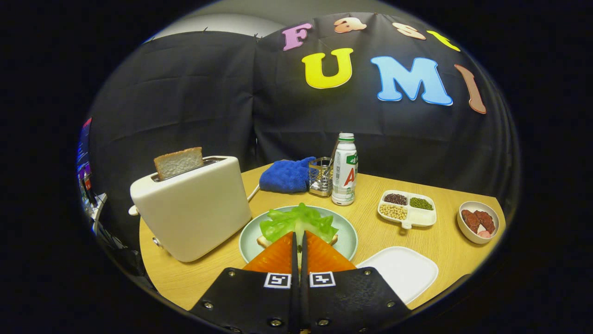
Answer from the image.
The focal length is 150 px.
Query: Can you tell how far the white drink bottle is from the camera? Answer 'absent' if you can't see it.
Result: 352 mm
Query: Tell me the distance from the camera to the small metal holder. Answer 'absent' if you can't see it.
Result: 438 mm
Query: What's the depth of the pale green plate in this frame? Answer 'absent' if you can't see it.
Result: 257 mm
